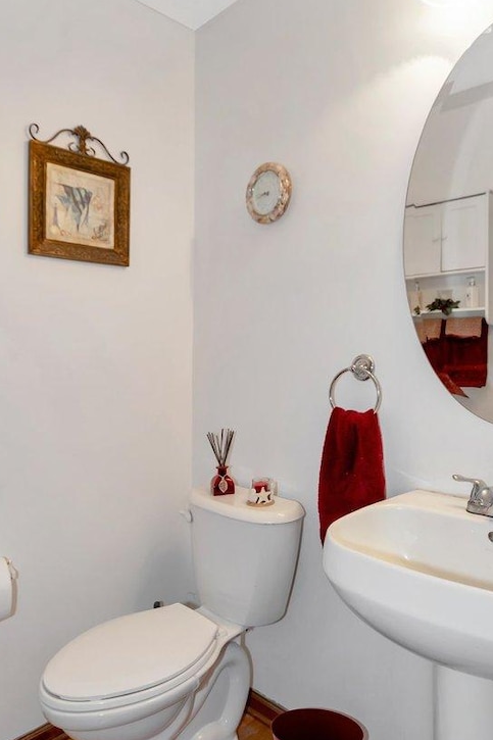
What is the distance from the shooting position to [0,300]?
1.69 metres

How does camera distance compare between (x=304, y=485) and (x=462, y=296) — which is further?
(x=304, y=485)

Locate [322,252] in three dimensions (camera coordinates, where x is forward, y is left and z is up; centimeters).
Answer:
(169, -22, 34)

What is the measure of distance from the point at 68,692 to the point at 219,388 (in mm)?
1050

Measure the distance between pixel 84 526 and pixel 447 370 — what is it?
4.05 feet

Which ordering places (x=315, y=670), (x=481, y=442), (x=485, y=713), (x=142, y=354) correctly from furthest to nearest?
(x=142, y=354), (x=315, y=670), (x=481, y=442), (x=485, y=713)

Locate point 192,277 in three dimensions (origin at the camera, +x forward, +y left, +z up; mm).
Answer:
(2158, 198, 340)

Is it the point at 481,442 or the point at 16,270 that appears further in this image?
the point at 16,270

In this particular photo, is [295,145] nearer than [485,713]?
No

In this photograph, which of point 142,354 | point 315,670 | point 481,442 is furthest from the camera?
point 142,354

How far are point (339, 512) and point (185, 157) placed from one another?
1.41 m

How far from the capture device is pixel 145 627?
156 centimetres

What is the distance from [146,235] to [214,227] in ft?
0.79

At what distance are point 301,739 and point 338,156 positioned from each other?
1.63 meters

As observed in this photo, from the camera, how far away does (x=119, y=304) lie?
1962 mm

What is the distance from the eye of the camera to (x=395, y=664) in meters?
1.49

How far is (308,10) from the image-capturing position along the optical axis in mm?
1753

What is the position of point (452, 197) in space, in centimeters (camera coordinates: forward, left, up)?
(137, -49, 41)

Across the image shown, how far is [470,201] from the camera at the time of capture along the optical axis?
135cm

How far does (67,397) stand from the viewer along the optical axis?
6.02 ft

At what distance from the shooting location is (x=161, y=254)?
6.83ft

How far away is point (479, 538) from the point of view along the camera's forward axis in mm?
1176

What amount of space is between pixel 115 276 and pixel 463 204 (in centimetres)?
112
